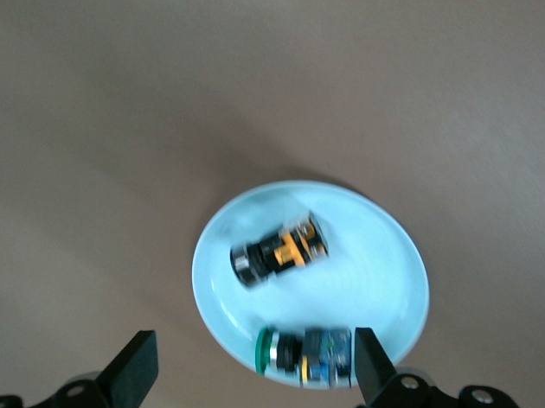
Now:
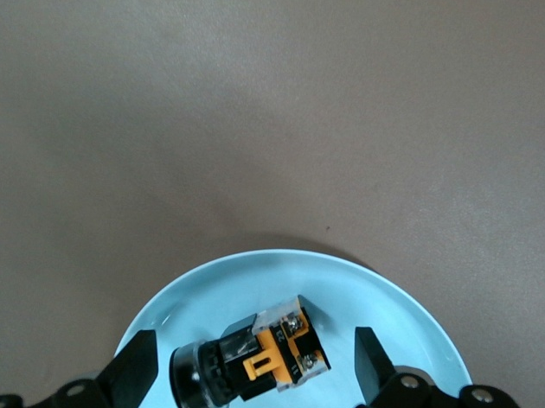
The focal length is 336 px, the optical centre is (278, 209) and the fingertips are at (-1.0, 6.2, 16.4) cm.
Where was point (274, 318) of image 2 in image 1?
[293, 227]
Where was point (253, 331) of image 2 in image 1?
[279, 235]
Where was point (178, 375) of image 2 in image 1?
[236, 260]
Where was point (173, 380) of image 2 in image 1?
[233, 263]
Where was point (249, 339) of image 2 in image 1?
[277, 240]
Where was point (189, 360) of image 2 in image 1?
[241, 253]
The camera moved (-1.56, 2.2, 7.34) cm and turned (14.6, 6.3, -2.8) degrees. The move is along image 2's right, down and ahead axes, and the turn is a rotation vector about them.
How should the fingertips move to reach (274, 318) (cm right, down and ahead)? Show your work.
In image 1: (293, 227)
Lens distortion: small, but the shift is too small to rely on once the turn is undone
Estimated depth: about 14.8 cm
Right of the camera = (x - centre x) * depth / focal length = (274 - 278) * 14.8 / 336 = -0.2 cm
Down from the camera = (y - centre y) * depth / focal length = (318 - 209) * 14.8 / 336 = 4.8 cm
From the fingertips = (right, down, depth) - fingertips = (-0.2, 4.8, 14.8) - (-1.0, 6.2, 16.4) = (0.8, -1.4, -1.6) cm
Would the fingertips close on that exact spot? maybe
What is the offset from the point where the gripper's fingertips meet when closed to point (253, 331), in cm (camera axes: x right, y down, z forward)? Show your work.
In image 1: (279, 235)
Lens distortion: small
Without the rotation = (279, 235) rotated by (-14.6, -6.3, 2.8) degrees = (237, 324)
Shift in x = 237 - 253 = -16 px
Pixels from centre = 237 - 278 = -41 px
Depth = (focal length * move right - pixels from centre * move ahead) / shift = (336 * (-1.56) - (-41) * 7.34) / (-16) = (-524.16 - (-300.94)) / (-16) = -223.22 / (-16) = 14.0 cm
Right of the camera = (x - centre x) * depth / focal length = (253 - 278) * 14.0 / 336 = -1.0 cm
Down from the camera = (y - centre y) * depth / focal length = (331 - 209) * 14.0 / 336 = 5.1 cm
From the fingertips = (right, down, depth) - fingertips = (-1.0, 5.1, 14.0) - (-1.0, 6.2, 16.4) = (0.0, -1.1, -2.4) cm
Would the fingertips close on that exact spot? maybe
